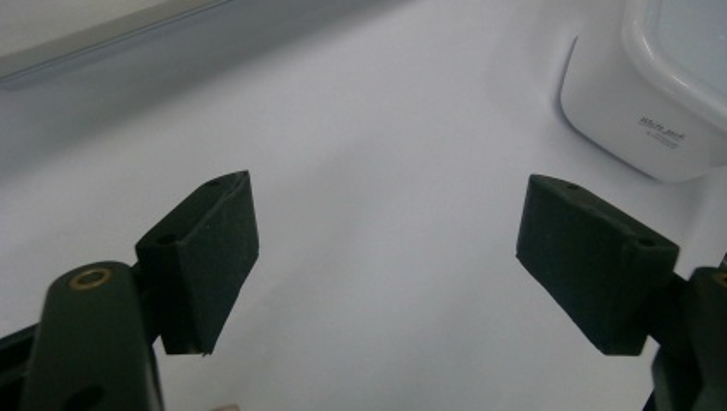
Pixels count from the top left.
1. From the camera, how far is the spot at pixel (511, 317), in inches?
About 7.4 inches
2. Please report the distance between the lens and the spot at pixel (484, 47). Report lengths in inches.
About 10.0 inches
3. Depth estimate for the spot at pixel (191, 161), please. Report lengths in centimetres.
About 17.4 centimetres
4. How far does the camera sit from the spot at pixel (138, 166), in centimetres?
About 16.7 centimetres
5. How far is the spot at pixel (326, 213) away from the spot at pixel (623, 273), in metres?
About 0.130 metres
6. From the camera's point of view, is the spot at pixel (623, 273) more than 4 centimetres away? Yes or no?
Yes
